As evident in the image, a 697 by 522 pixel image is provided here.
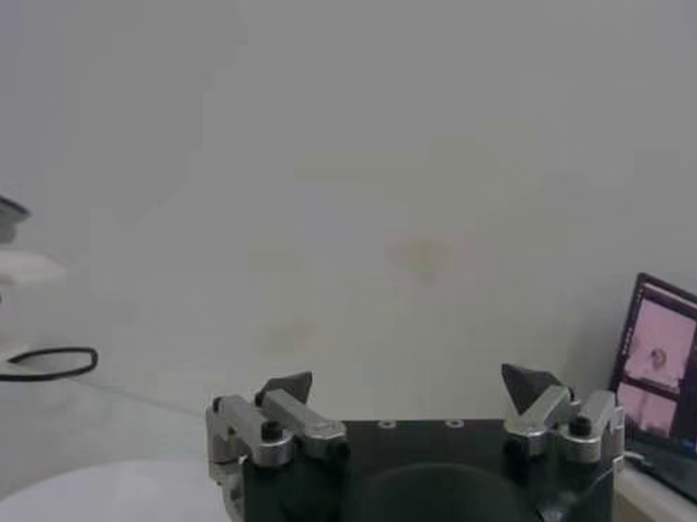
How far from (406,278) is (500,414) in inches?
10.96

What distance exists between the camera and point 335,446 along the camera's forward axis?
0.493 feet

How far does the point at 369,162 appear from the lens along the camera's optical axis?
2.311 feet

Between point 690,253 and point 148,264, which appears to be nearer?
point 148,264

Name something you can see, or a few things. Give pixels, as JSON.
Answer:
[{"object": "black power cord", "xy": [46, 365]}]

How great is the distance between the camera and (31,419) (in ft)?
1.70

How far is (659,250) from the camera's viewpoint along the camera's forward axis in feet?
2.55

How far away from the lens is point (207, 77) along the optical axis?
0.68 meters

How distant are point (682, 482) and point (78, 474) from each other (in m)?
0.66

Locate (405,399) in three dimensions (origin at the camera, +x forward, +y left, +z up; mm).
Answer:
(720, -90, -216)

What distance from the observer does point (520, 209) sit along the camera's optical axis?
73.8 centimetres

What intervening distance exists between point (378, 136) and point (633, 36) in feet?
1.58

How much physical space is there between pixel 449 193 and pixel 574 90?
28.0 cm

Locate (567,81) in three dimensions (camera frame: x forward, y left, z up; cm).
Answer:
(74.2, -36.0, 29.5)

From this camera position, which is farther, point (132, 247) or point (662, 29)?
point (662, 29)

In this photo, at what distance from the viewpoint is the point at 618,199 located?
76.3 cm

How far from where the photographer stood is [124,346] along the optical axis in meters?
0.67
